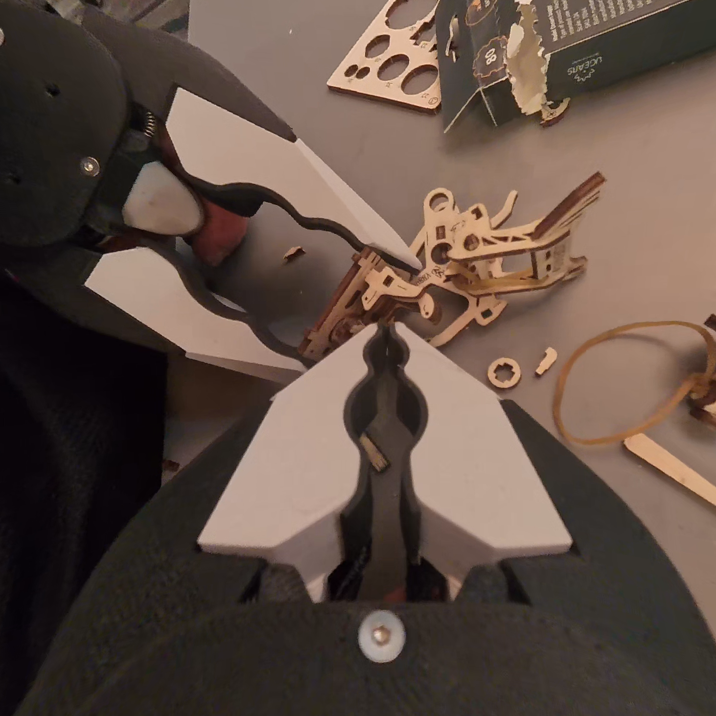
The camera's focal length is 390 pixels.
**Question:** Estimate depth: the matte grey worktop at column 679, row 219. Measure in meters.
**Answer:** about 0.137 m

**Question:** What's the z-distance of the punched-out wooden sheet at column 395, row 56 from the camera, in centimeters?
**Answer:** about 23.5 cm

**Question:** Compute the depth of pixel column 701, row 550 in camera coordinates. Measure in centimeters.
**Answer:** about 10.5 cm

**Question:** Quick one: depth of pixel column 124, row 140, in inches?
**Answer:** about 5.5 in

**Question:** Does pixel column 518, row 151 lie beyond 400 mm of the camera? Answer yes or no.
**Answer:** no

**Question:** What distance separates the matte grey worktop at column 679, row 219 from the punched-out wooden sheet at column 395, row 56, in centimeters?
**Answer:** about 18.7 cm

